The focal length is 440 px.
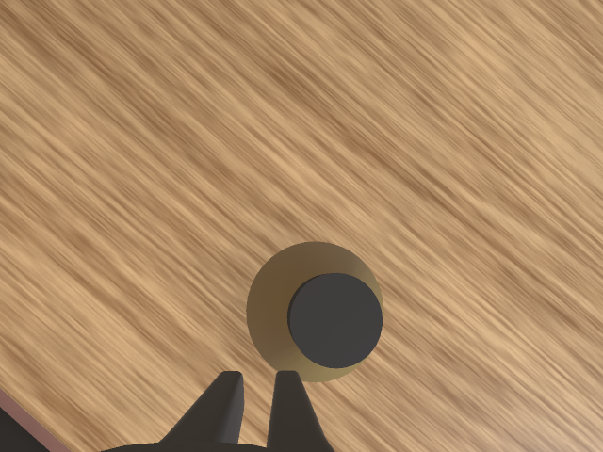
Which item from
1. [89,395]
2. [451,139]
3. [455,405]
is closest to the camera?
[89,395]

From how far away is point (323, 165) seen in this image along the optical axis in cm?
31.7

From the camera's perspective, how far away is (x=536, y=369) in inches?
12.36

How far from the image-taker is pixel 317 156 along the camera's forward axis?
318mm

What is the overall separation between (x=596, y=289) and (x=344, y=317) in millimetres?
274

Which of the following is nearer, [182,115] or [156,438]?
[156,438]

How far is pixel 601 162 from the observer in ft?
1.114

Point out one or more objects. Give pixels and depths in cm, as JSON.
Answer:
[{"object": "bottle", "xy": [317, 311], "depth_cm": 14.2}]

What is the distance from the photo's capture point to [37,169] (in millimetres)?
297

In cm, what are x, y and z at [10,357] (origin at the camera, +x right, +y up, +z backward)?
(-18.4, -8.3, -28.1)

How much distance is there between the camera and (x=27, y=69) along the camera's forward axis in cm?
30.5

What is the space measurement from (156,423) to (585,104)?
1.271 feet

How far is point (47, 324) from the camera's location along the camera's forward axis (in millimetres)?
285

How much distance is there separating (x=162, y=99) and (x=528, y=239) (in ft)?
0.924

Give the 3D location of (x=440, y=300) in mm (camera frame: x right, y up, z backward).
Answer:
(98, -53, -313)

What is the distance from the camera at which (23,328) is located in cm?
28.4

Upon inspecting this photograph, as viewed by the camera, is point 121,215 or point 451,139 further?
point 451,139

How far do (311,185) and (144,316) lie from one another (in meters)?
0.143
